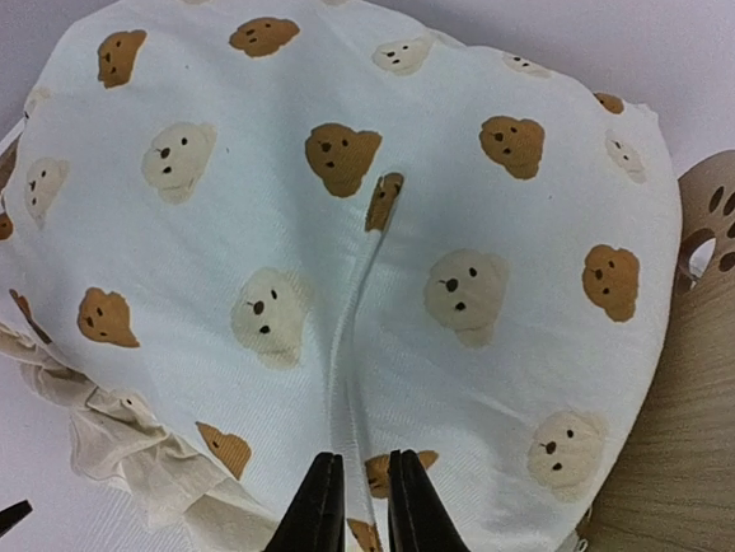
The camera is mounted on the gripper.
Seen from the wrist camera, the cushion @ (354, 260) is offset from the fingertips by 0.2 inches left.
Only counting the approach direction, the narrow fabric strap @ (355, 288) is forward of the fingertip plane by 3.1 inches.
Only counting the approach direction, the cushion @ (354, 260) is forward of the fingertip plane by 3.5 inches.
